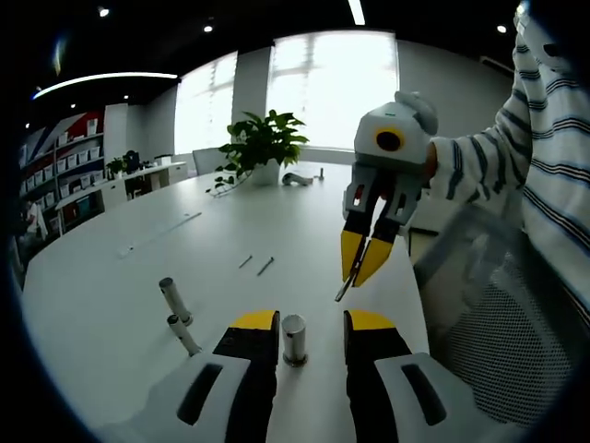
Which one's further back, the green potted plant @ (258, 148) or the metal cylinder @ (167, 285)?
The green potted plant.
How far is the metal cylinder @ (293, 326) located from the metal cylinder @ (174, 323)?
Approximately 10.6 centimeters.
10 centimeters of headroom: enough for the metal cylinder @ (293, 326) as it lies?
yes
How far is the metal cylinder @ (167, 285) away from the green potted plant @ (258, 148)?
About 75.2 centimeters.
